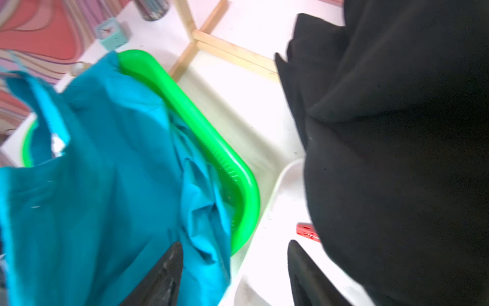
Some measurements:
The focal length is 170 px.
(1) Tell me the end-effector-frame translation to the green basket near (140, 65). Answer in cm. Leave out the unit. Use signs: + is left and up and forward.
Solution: (19.3, 8.1, 30.3)
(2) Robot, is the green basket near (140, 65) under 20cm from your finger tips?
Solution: No.
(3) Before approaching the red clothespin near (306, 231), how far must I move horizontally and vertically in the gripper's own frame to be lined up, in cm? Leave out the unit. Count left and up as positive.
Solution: (-11.0, -14.5)
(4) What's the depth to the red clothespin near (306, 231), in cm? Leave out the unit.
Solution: 28.1
